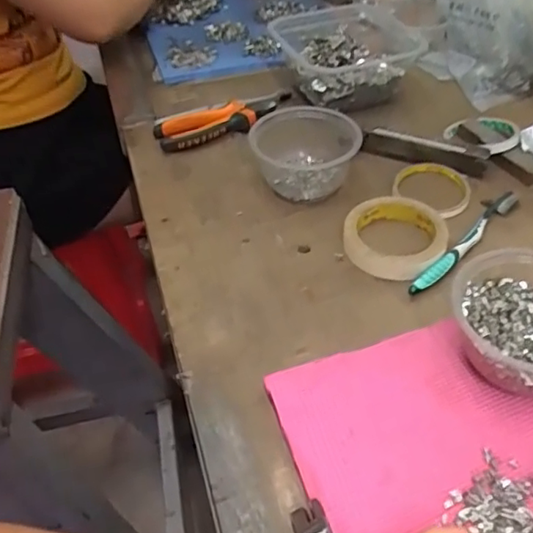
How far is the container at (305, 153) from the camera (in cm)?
63.3
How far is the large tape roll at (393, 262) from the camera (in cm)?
56.4
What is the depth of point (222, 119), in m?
0.703
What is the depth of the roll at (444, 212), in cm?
63.5
